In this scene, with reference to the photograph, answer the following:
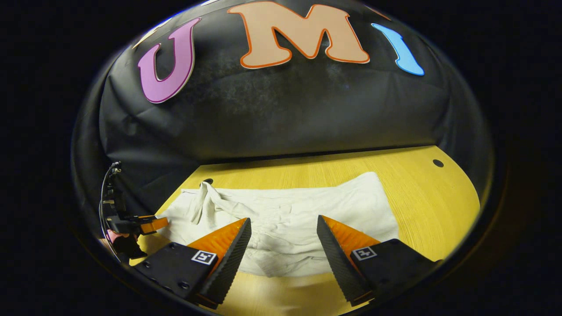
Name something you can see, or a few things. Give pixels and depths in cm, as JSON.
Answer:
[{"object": "trousers", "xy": [285, 214], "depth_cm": 28.4}]

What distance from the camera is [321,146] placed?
16.92 inches

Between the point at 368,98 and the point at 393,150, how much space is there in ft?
0.915

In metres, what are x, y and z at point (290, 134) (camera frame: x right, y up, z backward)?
(0.026, 0.089, -0.404)

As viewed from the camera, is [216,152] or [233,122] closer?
[233,122]

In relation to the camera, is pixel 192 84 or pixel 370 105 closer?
pixel 192 84

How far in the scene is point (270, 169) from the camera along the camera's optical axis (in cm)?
47.7

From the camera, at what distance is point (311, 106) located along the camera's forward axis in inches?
13.53

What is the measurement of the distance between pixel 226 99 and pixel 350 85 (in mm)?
332

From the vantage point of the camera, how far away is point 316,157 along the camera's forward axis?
19.70 inches

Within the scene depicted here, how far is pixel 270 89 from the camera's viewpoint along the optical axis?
31.0 cm

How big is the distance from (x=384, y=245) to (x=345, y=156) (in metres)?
0.451

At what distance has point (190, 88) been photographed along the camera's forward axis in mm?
278

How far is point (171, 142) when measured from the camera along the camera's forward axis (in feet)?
1.310

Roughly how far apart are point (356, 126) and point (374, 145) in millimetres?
121

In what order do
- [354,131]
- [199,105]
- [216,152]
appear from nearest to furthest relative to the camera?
[199,105]
[354,131]
[216,152]

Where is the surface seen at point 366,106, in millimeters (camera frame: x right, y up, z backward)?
(243, 180, -325)

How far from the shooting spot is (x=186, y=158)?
18.80 inches
